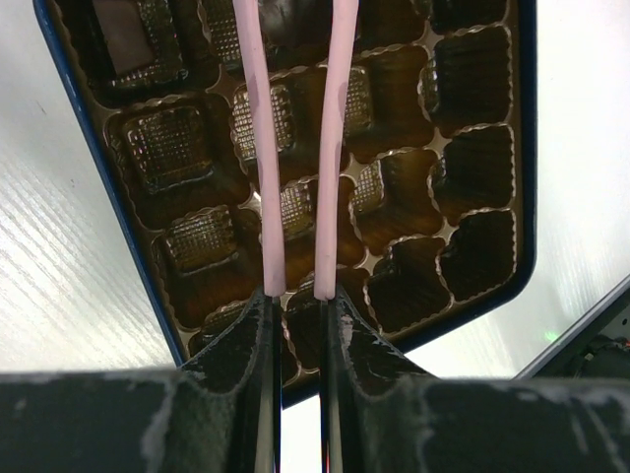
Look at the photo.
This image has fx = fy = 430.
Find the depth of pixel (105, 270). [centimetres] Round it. 19 cm, roughly.
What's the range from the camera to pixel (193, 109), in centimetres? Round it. Its depth is about 18 cm.
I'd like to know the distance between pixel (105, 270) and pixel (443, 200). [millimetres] That's roughly 167 mm.
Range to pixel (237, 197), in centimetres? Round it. Around 17 cm.
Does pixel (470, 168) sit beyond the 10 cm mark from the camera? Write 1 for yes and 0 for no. 1
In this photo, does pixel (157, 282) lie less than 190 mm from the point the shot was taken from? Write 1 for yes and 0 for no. 1
